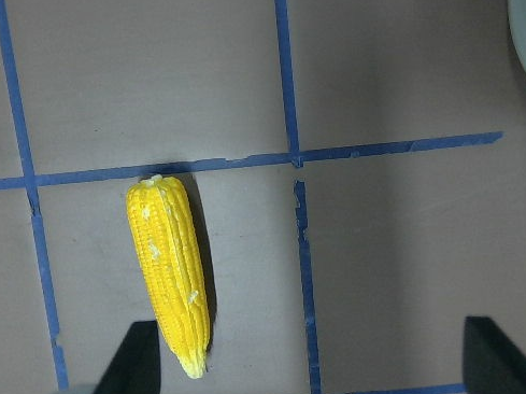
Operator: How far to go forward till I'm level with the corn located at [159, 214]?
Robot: 9.6in along the approach axis.
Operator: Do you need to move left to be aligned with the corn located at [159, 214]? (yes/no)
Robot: yes
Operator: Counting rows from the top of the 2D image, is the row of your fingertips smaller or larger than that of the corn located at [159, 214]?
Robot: The row number is larger for the fingertips.
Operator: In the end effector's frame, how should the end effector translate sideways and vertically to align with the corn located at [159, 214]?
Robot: Shift 4.1in to the left and 0.9in down.
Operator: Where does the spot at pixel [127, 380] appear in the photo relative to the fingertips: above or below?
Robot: The spot at pixel [127, 380] appears below the fingertips in the photo.
